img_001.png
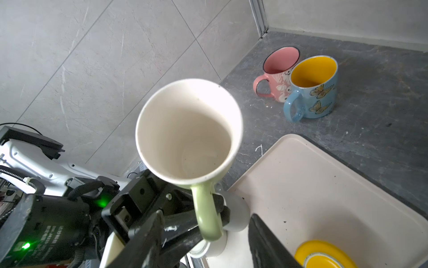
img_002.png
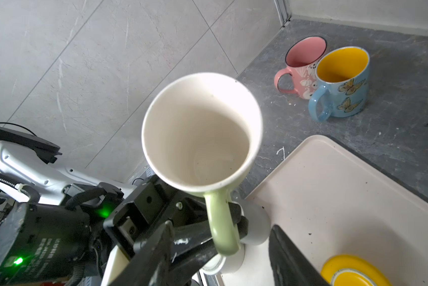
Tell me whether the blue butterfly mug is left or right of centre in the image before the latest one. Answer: Right.
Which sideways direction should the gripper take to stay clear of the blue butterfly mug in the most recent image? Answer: Left.
